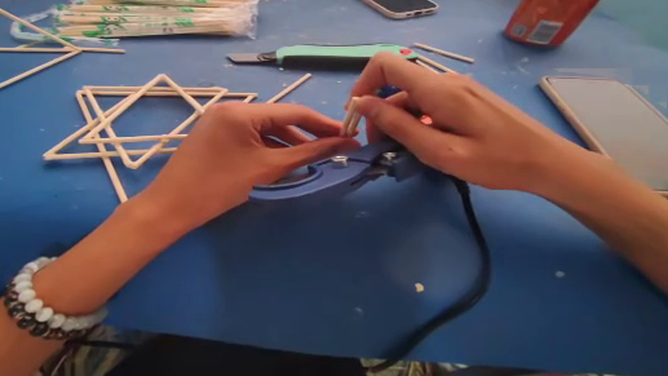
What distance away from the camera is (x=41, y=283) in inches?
8.82

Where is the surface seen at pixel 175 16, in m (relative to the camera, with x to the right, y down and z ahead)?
(-0.176, -0.250, 0.393)

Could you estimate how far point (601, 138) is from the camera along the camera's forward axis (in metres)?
0.376

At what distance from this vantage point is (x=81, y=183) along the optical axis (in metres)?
0.275

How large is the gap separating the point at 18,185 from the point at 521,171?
0.318 m

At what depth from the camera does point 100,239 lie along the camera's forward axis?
0.752 feet

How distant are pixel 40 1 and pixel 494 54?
57.9 cm

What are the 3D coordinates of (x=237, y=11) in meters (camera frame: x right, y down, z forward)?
(-0.106, -0.261, 0.405)

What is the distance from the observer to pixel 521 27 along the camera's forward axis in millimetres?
448

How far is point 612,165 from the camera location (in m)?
0.257

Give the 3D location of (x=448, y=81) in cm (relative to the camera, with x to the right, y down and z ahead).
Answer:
(6.0, -7.4, 21.7)

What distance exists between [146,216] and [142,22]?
0.323 metres

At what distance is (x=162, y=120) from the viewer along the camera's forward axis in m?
0.328

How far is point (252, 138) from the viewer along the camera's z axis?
240 mm

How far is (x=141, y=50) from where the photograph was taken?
377mm
